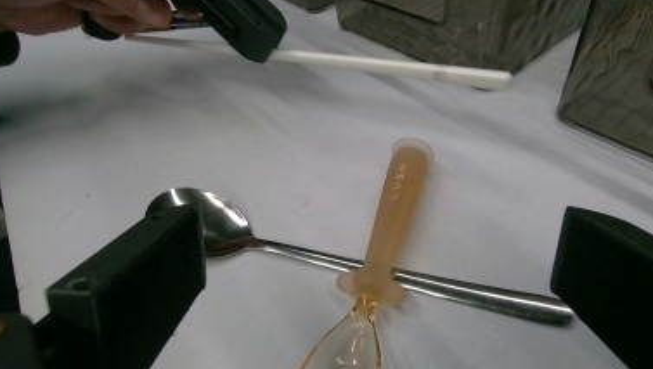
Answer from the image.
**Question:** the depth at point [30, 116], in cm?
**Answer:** about 30.5 cm

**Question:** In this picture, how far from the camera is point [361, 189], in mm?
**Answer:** about 189 mm

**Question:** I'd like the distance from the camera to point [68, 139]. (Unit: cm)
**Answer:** about 27.1 cm

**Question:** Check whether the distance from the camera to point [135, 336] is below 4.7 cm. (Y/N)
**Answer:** N

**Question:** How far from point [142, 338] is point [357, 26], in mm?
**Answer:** about 273 mm

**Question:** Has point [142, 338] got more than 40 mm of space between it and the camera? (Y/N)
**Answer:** Y

